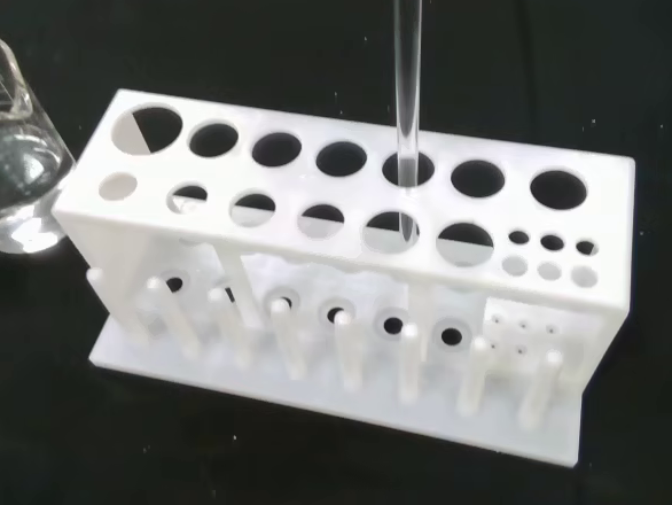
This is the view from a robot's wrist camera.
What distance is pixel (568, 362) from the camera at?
About 30.0 centimeters
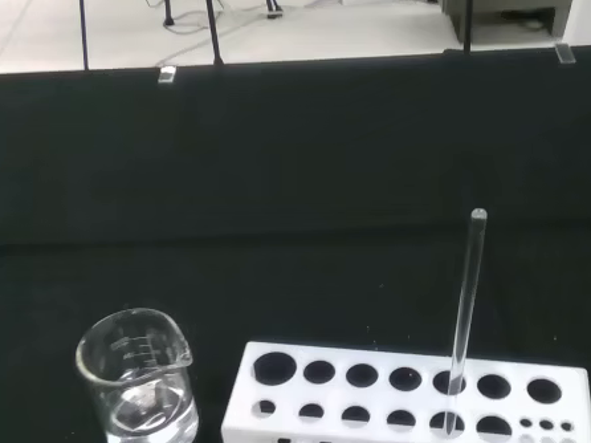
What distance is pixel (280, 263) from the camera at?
About 74.8 centimeters
